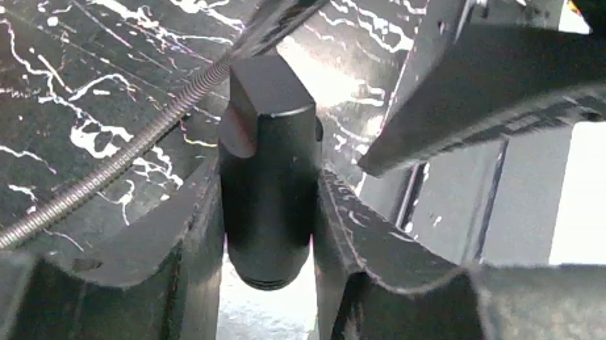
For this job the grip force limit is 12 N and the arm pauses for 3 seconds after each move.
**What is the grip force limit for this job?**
The grip force limit is 12 N.

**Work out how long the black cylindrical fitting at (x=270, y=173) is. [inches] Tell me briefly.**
The length of the black cylindrical fitting at (x=270, y=173) is about 2.4 inches.

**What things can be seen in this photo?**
There is a black cylindrical object, a ribbed hose, a dark surface with white veins, grey gripper fingers and a dark blurry pointed shape on the right.

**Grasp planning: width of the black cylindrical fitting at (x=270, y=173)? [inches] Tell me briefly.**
The width across the black cylindrical fitting at (x=270, y=173) works out to 0.9 inches.

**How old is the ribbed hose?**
The photo doesn't show how old the hose is, so I can't tell.

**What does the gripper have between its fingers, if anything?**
The gripper appears to be holding a black, roughly cylindrical object with an angular top.

